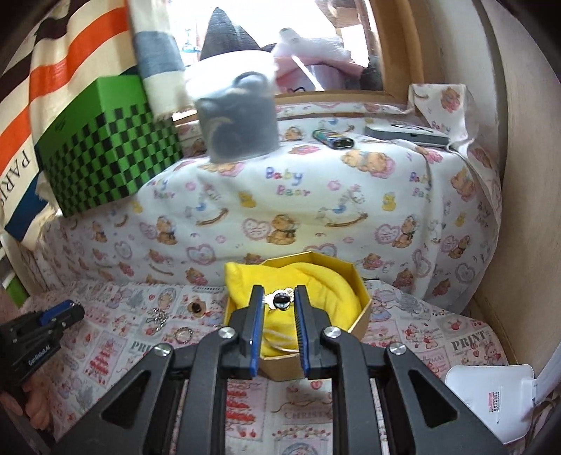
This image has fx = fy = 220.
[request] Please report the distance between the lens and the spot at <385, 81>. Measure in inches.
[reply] around 9.6 inches
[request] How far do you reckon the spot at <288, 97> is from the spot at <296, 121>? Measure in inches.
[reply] around 2.6 inches
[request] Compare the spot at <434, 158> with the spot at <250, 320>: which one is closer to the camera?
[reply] the spot at <250, 320>
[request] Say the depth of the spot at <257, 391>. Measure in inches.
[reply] around 5.5 inches
